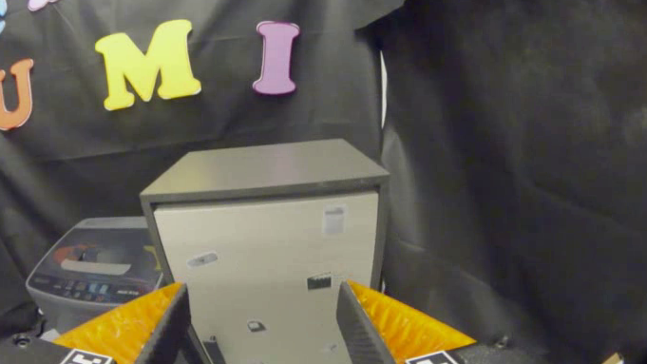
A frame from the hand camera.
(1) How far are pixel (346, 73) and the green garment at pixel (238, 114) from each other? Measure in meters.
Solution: I don't see the green garment anywhere in the frame.
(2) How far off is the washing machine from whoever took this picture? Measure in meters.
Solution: 0.499 meters from the camera.
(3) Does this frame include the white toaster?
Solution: No.
